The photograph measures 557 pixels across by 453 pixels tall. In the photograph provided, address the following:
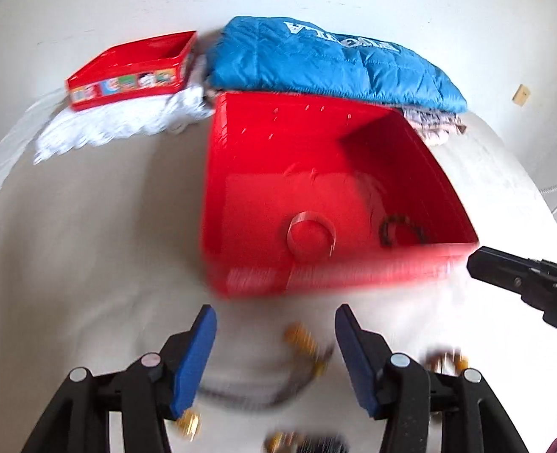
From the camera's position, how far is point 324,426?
15.3 cm

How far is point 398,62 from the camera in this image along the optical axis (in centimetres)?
35.5

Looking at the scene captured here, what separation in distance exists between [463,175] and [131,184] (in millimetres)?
514

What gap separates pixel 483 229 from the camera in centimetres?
30.2

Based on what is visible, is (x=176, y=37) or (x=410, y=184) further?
(x=176, y=37)

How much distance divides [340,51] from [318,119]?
0.155 meters

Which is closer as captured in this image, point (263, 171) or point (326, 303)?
point (326, 303)

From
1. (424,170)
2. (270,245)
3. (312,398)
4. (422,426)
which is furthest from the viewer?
(424,170)

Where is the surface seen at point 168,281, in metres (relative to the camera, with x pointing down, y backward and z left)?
(0.046, -0.209, 0.096)

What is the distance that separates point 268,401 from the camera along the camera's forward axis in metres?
0.162

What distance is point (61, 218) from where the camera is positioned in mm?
231

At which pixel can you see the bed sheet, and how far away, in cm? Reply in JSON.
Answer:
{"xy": [62, 265], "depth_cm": 19.9}

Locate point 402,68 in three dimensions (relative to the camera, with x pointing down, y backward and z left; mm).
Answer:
(-278, -352, -212)

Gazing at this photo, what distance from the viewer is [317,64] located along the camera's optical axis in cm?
33.8

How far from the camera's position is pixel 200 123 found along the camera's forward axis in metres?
0.353

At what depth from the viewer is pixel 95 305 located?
7.23 inches

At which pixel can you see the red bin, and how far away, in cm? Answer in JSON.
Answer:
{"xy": [274, 167], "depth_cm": 31.0}

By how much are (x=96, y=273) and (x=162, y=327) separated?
91mm

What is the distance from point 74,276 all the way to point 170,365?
21.0cm
